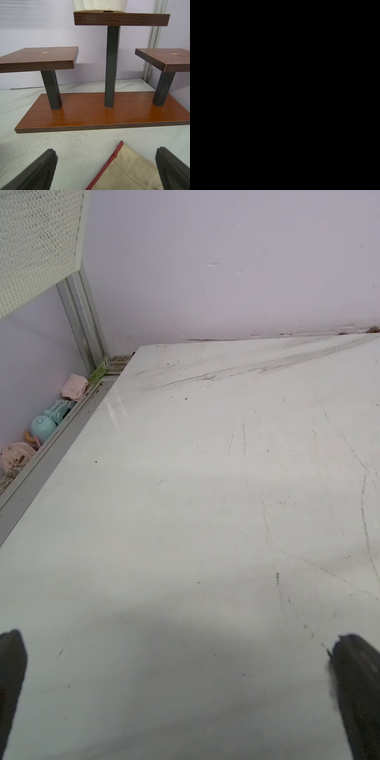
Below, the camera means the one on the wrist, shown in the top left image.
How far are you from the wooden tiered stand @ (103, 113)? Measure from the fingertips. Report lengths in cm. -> Roughly 21.0 cm.
